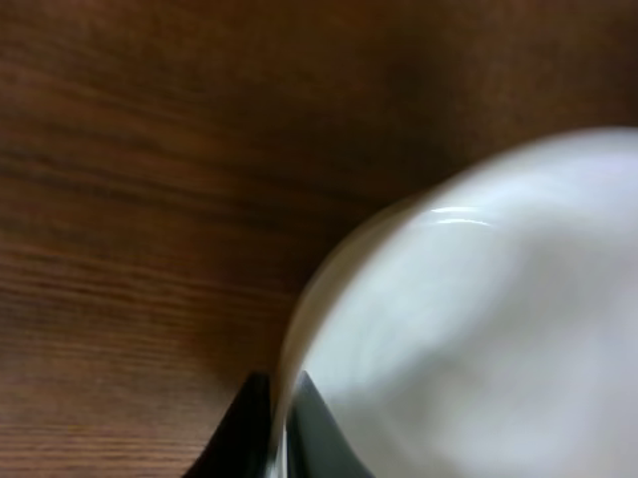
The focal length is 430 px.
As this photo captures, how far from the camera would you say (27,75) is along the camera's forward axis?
8.2cm

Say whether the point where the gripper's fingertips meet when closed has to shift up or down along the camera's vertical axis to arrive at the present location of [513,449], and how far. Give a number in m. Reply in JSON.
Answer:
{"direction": "down", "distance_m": 0.034}

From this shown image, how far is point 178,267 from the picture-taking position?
10.2 centimetres

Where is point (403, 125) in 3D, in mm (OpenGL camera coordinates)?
(23, 32, -124)

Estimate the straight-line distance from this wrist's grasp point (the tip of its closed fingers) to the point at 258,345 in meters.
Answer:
0.022

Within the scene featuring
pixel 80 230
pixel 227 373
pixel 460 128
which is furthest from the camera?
pixel 460 128

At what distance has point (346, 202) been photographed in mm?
120

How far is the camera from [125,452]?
0.104 m

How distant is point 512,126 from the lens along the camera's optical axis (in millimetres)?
142

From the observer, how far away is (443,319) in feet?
0.426

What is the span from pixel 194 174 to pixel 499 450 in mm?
127

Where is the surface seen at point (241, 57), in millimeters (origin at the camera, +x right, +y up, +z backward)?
(-18, 43, -100)

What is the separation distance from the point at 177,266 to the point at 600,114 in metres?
0.153

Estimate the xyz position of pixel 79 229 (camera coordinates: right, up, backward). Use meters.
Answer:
(-0.053, 0.002, -0.091)

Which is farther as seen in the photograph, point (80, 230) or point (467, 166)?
point (467, 166)

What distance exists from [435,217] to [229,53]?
6.8 cm

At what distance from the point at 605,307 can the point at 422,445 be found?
0.072 metres

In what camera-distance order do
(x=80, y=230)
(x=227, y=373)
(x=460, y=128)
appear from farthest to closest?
(x=460, y=128) > (x=227, y=373) > (x=80, y=230)

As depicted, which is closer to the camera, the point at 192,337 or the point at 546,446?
the point at 192,337

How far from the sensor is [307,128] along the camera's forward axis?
0.364ft

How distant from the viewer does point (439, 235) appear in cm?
12.4

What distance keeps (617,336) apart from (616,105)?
8.2 cm

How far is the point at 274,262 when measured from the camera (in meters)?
0.113

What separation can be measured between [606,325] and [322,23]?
126 millimetres

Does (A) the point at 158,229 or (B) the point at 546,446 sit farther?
(B) the point at 546,446

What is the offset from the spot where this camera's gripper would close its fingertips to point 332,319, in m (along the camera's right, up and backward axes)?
(0.013, 0.012, -0.023)

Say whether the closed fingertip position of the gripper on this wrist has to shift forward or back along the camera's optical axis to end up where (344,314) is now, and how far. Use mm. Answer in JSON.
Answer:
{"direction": "forward", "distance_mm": 24}
